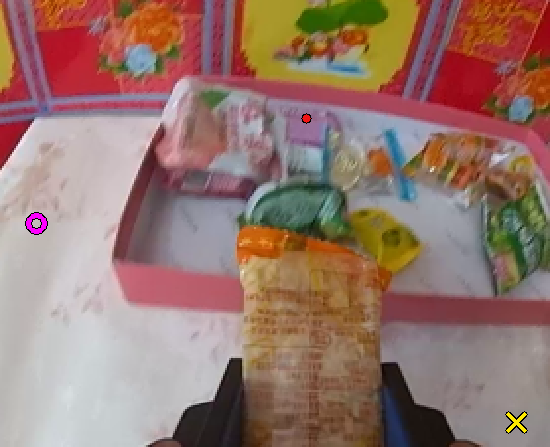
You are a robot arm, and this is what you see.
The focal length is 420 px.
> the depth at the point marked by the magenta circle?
221 millimetres
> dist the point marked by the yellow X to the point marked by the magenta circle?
288 millimetres
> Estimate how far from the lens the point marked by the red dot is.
281 millimetres
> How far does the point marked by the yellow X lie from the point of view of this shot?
160 millimetres
